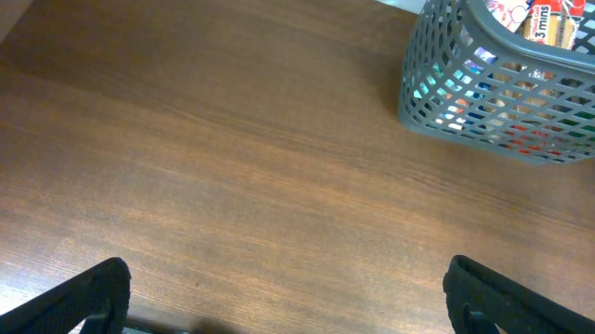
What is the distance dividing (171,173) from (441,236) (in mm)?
467

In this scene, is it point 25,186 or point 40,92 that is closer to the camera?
point 25,186

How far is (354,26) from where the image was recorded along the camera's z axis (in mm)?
655

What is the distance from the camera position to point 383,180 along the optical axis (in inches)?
21.28

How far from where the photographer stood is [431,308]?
478 mm

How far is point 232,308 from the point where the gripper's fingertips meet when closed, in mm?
391

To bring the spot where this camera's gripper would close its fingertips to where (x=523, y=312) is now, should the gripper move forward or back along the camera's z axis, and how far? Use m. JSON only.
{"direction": "back", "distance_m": 0.032}

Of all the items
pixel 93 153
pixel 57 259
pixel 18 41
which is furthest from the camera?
pixel 18 41

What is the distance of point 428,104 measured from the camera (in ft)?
1.59

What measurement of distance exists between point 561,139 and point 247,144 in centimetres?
51.3

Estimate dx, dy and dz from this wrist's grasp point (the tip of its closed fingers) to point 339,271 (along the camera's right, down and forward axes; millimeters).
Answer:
(67, 130, 380)

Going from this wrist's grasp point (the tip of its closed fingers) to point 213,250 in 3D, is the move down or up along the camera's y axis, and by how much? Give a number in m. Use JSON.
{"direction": "down", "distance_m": 0.091}

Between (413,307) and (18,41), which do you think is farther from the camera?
(18,41)

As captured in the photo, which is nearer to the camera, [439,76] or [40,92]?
[439,76]

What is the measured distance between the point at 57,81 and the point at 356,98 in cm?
53.2

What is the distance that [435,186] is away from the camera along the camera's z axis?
1.813 ft

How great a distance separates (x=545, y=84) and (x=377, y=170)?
0.860 feet

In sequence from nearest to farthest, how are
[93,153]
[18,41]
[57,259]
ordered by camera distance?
1. [57,259]
2. [93,153]
3. [18,41]

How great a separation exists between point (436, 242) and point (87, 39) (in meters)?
0.72

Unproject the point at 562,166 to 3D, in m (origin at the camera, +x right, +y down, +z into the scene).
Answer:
(0.543, -0.003, 0.612)

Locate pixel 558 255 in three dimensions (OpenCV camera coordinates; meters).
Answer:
(0.473, 0.159, 0.543)

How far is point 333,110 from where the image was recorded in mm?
574

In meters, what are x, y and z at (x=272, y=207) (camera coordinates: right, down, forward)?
(-0.041, 0.064, 0.494)

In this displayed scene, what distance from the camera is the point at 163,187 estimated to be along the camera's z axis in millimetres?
478

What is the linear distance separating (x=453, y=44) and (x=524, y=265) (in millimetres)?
413

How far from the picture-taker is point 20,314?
62 millimetres

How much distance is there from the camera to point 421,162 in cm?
56.4
